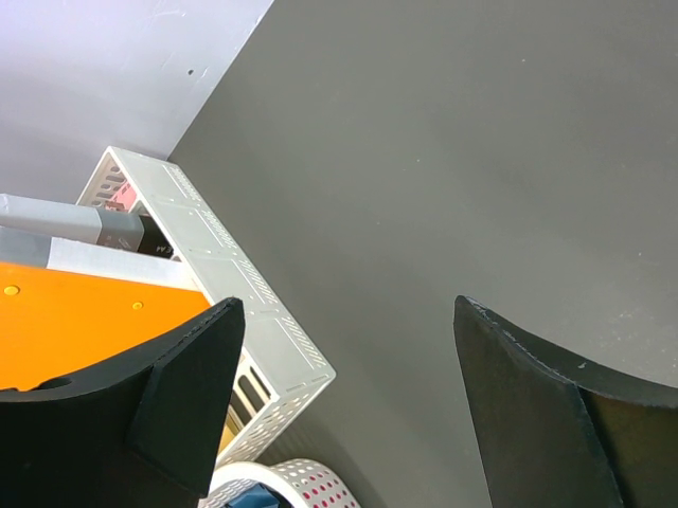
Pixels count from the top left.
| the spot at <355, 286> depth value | 38.4 cm |
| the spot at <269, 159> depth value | 44.2 cm |
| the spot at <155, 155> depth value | 50.6 cm |
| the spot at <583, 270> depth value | 29.6 cm |
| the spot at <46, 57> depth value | 36.5 cm |
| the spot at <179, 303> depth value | 36.9 cm |
